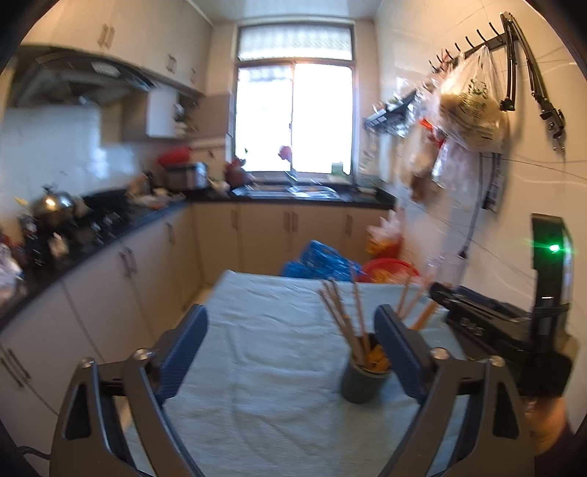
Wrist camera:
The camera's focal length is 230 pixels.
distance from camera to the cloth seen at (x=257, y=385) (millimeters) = 324
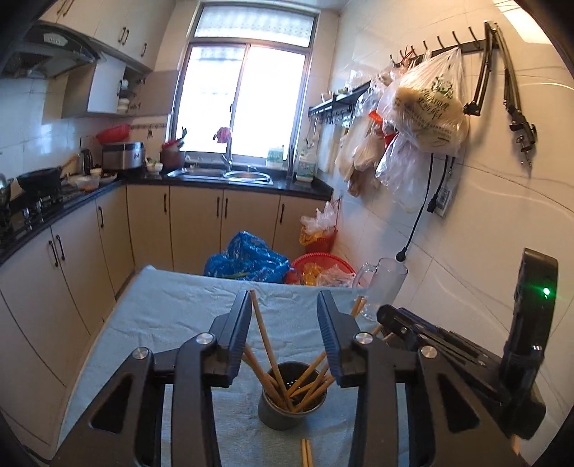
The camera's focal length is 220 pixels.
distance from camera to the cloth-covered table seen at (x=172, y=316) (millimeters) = 407
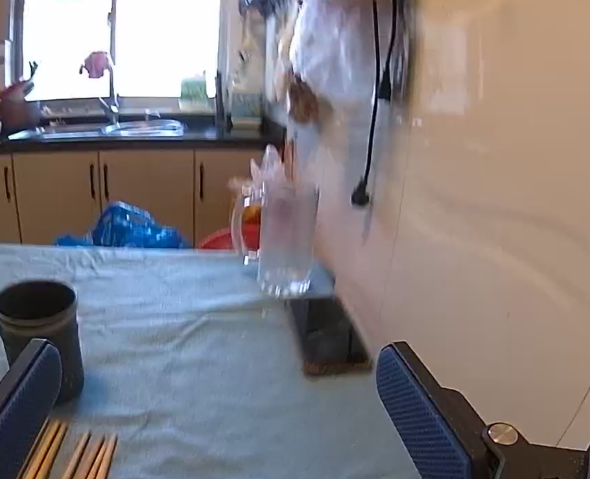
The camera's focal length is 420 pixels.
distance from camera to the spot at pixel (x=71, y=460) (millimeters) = 272
